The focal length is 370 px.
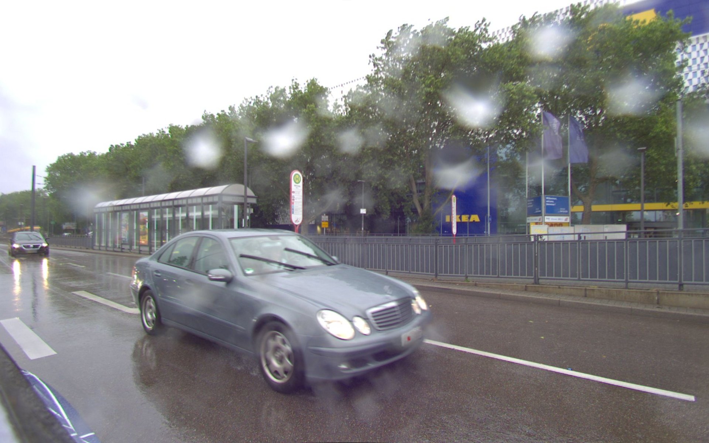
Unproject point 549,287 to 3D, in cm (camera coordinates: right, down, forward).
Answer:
(374, 123, 689)

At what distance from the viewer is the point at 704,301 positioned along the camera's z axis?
5.58m

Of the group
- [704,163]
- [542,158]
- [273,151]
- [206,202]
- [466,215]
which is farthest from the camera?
[466,215]

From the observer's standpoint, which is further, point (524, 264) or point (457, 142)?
point (457, 142)

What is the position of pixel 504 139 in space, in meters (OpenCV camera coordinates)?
(12.38, -6.25, 29.27)

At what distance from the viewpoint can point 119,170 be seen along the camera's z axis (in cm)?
6021

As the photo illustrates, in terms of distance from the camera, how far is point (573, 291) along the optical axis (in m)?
6.60

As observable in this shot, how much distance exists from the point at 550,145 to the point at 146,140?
60718 millimetres

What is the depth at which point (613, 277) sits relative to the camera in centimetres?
641

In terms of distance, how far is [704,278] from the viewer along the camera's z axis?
5.63 m

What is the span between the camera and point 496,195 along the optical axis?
185 feet

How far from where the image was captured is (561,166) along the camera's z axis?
3635 centimetres

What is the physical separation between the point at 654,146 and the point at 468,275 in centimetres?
2850

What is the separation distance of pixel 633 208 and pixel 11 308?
5538cm

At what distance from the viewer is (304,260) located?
5.04 meters

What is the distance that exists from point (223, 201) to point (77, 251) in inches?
719

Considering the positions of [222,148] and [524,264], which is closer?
[524,264]

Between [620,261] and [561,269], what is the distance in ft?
2.98

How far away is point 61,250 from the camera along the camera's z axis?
93.2 feet

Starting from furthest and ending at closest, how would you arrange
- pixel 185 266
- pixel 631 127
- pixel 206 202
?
pixel 631 127 > pixel 206 202 > pixel 185 266

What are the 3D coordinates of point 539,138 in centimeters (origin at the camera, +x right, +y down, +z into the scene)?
(1652, -684, 3195)

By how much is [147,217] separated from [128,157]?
162 feet

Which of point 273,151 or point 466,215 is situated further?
point 466,215
